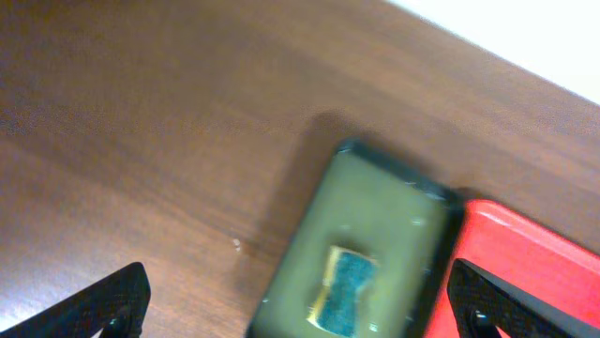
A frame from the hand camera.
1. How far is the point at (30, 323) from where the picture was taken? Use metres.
Roughly 0.060 m
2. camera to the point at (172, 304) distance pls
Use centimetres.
Roughly 34.9 cm
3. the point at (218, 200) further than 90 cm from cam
No
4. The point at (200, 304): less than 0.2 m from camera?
No
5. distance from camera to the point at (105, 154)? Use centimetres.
Roughly 36.9 cm
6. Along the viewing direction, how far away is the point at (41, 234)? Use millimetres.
Roughly 345 mm
